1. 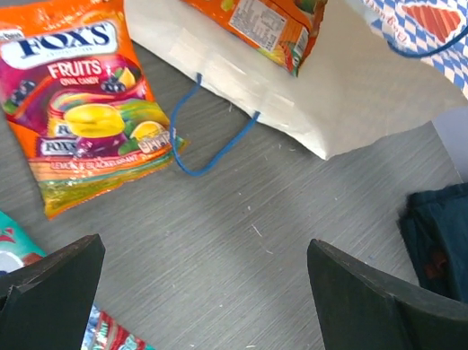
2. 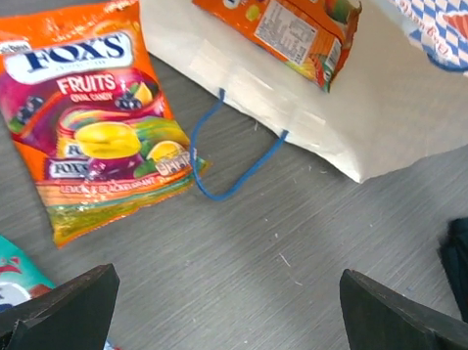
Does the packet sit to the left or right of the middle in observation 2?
left
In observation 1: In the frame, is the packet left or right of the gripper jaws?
left
